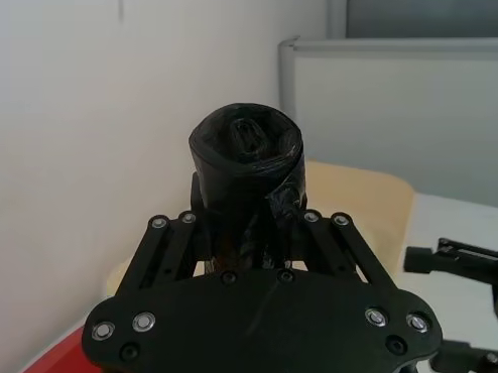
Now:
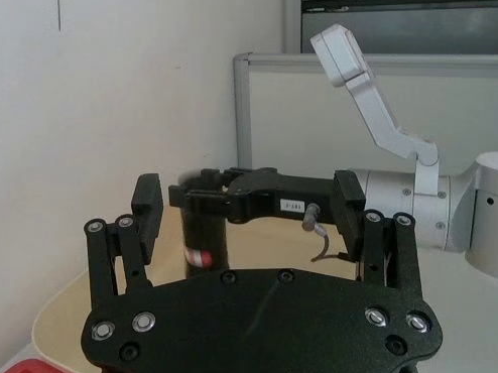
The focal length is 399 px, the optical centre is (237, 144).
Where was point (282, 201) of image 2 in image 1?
moved
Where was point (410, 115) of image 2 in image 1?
[461, 101]
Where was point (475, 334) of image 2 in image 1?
out of view
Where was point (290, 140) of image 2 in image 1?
[335, 125]
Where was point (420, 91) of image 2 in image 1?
[473, 76]
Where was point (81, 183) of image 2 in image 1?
[139, 163]
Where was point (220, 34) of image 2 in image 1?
[267, 20]
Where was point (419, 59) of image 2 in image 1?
[473, 43]
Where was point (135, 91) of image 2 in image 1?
[188, 76]
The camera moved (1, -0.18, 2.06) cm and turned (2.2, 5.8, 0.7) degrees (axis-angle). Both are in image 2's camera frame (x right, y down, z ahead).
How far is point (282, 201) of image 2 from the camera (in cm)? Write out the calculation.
Match in image 1: it moved, so can't triangulate
Estimated depth ~ 31.5 cm
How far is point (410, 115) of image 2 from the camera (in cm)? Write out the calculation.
Match in image 1: (461, 101)
Lens distortion: small
Without the rotation = (461, 101) rotated by (-2.2, -5.8, -0.7) degrees = (410, 116)
Disparity in y = 116 - 115 = 1 px, too small to triangulate
Estimated depth ~ 69.9 cm
